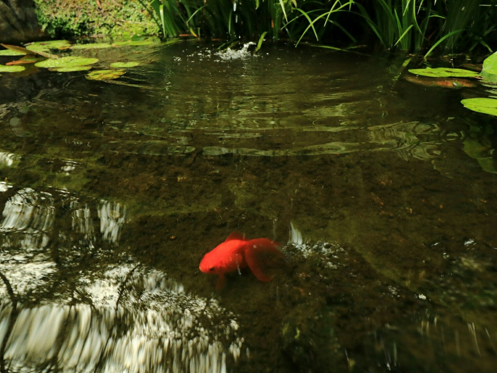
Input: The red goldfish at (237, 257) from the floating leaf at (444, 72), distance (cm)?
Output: ~115cm
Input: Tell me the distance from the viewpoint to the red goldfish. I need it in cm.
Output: ~68cm
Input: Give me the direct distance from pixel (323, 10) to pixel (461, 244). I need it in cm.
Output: ~164cm
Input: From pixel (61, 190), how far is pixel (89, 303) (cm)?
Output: ~30cm
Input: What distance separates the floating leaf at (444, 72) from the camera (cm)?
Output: ~145cm
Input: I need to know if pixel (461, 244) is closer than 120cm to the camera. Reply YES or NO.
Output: YES
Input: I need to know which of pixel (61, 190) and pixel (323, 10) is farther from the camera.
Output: pixel (323, 10)
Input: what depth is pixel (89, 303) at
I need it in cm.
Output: ~64cm
